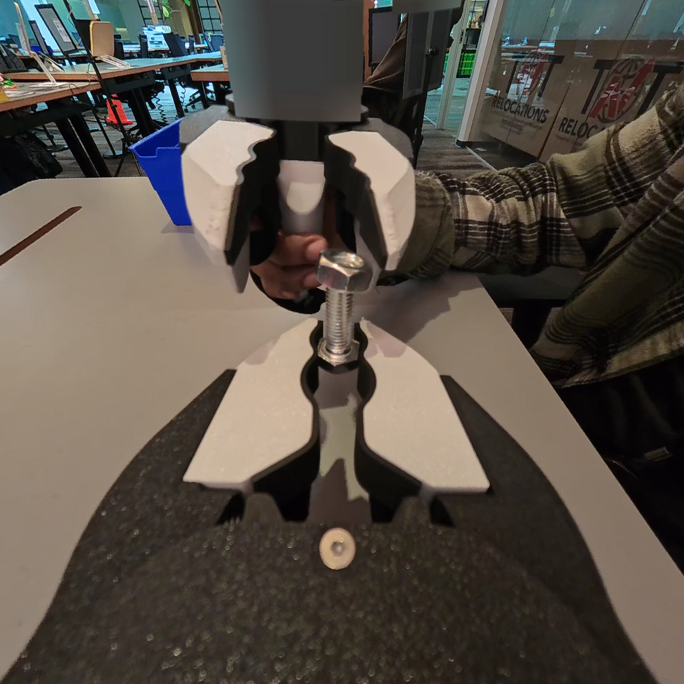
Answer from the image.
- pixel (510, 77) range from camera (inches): 117
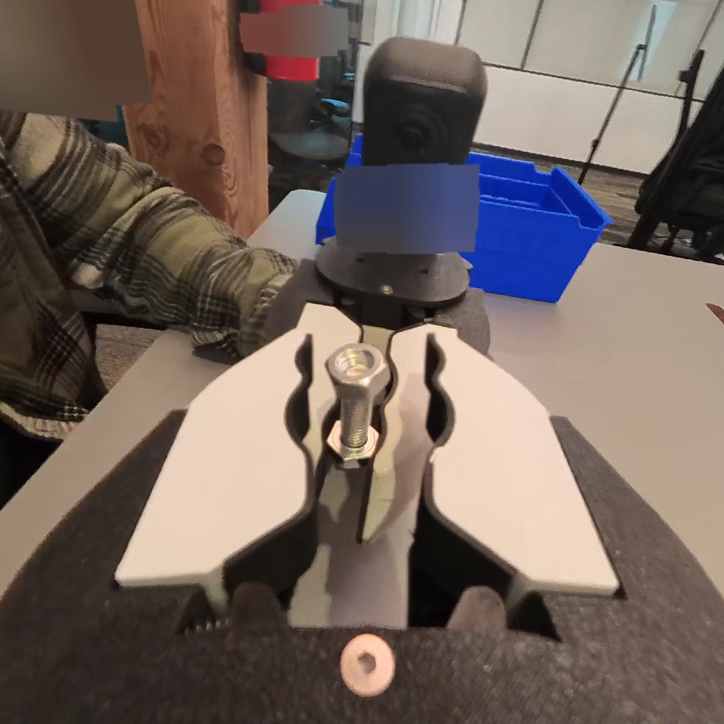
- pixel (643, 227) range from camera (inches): 47
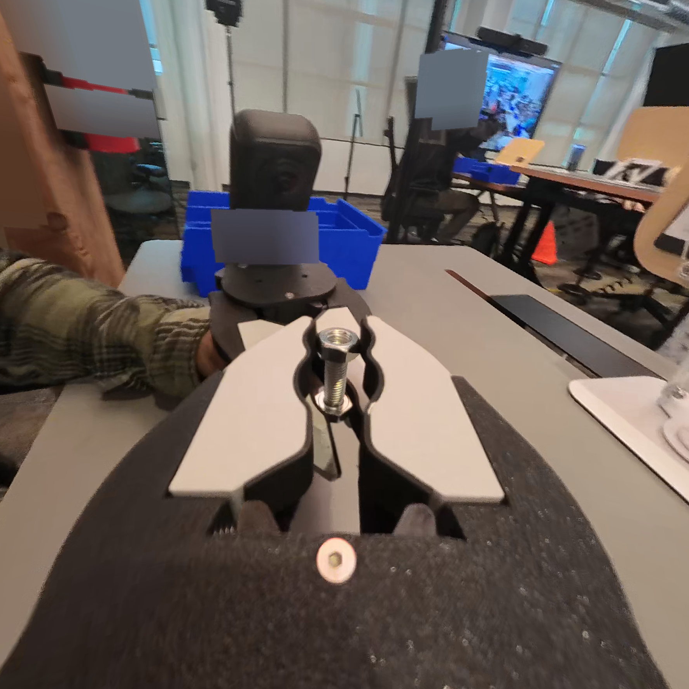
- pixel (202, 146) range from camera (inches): 154
